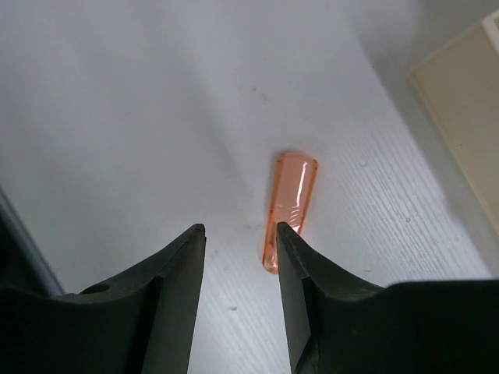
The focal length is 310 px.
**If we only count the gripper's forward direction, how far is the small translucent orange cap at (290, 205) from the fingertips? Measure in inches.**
Projected onto the approach axis, the distance from the fingertips to the small translucent orange cap at (290, 205) comes to 1.6 in.

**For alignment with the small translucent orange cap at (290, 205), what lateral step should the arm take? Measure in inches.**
Measured sideways from the fingers, the position of the small translucent orange cap at (290, 205) is 1.2 in to the right.

